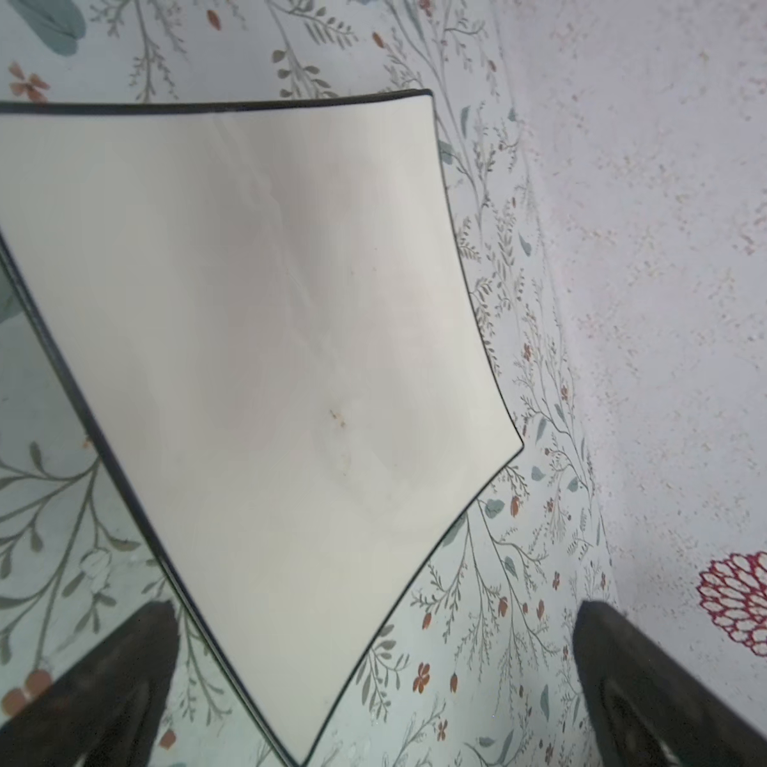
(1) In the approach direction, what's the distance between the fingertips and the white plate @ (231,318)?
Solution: 3.7 in
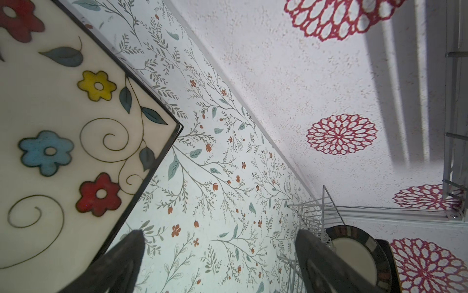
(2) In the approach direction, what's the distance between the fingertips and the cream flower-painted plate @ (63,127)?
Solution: 3.7 in
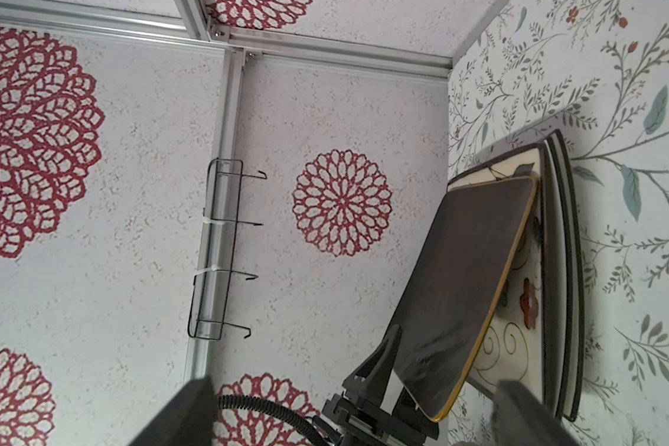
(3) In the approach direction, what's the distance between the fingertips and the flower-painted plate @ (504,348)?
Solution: 7.9 in
